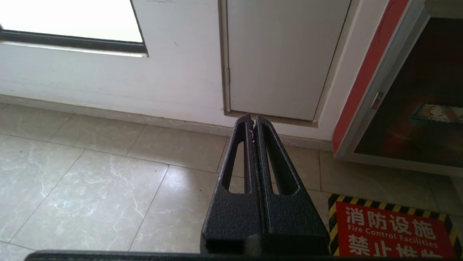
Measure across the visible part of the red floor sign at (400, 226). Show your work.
Physical span ≈ 59.3 cm
Edge pixels: (329, 225), (451, 227)
Apparent span = √((451 − 329)² + (227 − 225)²) = 122 px
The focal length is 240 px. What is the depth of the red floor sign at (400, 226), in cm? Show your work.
Distance from the camera = focal length × physical span / apparent span = 240 × 59.3 / 122 = 116.7 cm
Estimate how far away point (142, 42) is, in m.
1.264
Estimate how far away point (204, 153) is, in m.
1.466
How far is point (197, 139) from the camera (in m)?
1.535
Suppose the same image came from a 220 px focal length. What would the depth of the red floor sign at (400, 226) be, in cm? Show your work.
Distance from the camera = focal length × physical span / apparent span = 220 × 59.3 / 122 = 106.9 cm
